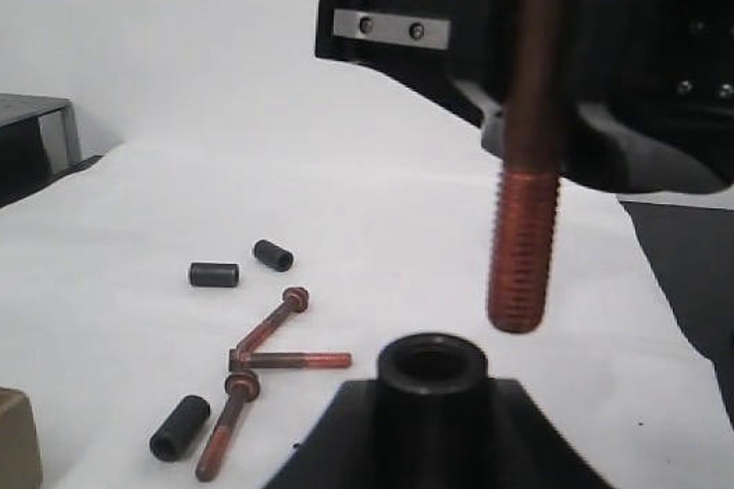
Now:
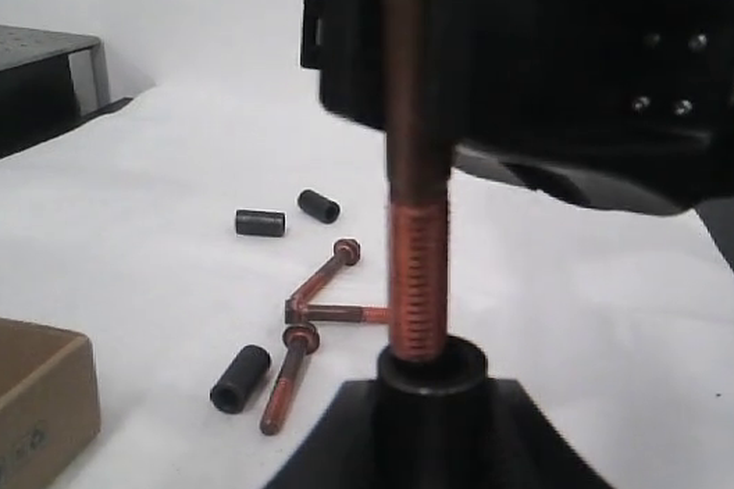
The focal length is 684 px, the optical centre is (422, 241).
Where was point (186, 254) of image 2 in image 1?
[140, 308]
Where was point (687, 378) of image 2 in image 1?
[613, 409]
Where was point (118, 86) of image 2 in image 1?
[89, 146]
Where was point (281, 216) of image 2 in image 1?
[235, 266]
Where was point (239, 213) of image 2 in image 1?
[193, 265]
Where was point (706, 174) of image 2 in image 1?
moved
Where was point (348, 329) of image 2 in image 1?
[289, 376]
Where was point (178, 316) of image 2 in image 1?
[126, 369]
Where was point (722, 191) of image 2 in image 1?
moved
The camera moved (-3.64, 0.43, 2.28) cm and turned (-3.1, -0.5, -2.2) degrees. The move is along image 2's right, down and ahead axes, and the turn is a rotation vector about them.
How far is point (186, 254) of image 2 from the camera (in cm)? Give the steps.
In image 1: (140, 308)
Lens distortion: small
With the camera's turn undone = (140, 308) rotated by (3.1, 0.5, 2.2) degrees = (146, 260)
Disparity in x = 146 − 186 = -40 px
Pixels from centre = 146 − 422 = -276 px
Depth = (focal length × move right − pixels from centre × move ahead) / disparity = (684 × (-3.64) − (-276) × 2.28) / (-40) = (-2489.76 − (-629.28)) / (-40) = -1860.48 / (-40) = 46.5 cm
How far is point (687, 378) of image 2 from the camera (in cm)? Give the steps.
In image 1: (613, 409)
Lens distortion: small
With the camera's turn undone = (613, 409) rotated by (3.1, 0.5, 2.2) degrees = (611, 378)
Disparity in x = 611 − 687 = -76 px
Pixels from centre = 611 − 422 = 189 px
Depth = (focal length × move right − pixels from centre × move ahead) / disparity = (684 × (-3.64) − 189 × 2.28) / (-76) = (-2489.76 − 430.92) / (-76) = -2920.68 / (-76) = 38.4 cm
